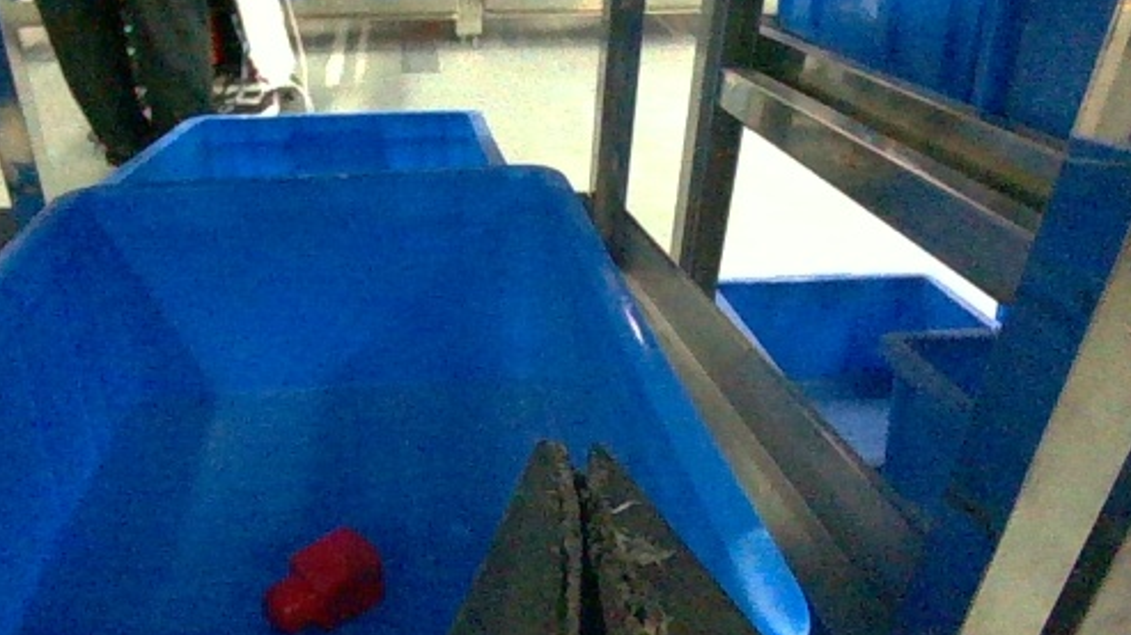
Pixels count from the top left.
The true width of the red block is 41mm.
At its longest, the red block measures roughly 63mm.
